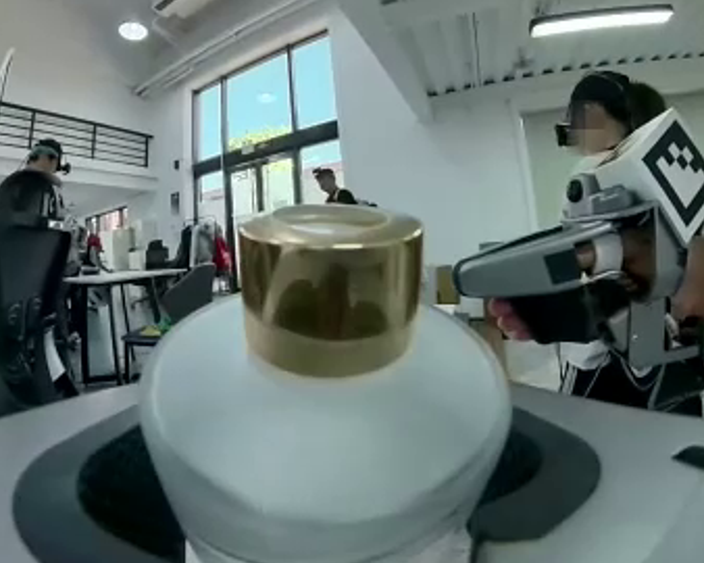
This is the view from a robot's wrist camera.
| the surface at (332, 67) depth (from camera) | 12.3 ft |
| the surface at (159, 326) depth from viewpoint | 5.2 ft |
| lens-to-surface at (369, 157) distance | 12.6 ft |
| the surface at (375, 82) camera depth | 11.8 ft |
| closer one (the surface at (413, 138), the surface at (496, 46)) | The surface at (496, 46) |
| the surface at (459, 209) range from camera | 11.8 ft |
